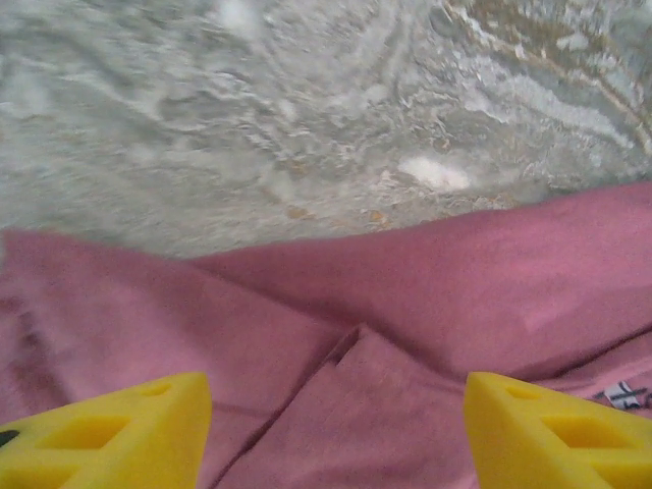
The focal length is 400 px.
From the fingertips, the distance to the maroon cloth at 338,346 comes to 68 millimetres.
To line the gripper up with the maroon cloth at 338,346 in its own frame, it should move 1 millimetre right and 34 millimetres down.
